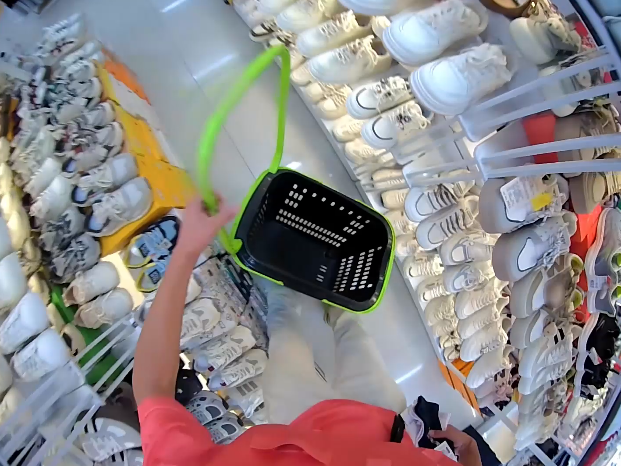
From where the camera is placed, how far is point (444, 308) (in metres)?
1.189

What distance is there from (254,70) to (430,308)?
4.253ft

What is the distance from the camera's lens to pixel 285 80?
563mm

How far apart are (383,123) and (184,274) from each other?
1.963ft

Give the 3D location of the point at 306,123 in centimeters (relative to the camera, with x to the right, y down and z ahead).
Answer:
(-1.6, -52.7, 122.8)

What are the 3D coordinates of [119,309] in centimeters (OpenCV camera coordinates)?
(-56.2, 22.3, 62.4)

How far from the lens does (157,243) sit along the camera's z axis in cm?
71.5

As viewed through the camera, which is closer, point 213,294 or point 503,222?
point 503,222

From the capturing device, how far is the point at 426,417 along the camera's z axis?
0.466m

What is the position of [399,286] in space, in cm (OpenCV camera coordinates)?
(45.6, 26.8, 129.9)

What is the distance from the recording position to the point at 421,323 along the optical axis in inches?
52.62

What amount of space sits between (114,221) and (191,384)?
53.9cm

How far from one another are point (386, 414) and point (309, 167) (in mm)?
1143

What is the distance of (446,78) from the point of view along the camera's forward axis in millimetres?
326

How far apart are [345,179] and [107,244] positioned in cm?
104.6

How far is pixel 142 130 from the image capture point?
2.720ft

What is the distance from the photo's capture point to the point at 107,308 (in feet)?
1.953

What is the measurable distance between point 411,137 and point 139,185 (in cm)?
75.6

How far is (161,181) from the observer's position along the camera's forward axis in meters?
0.781
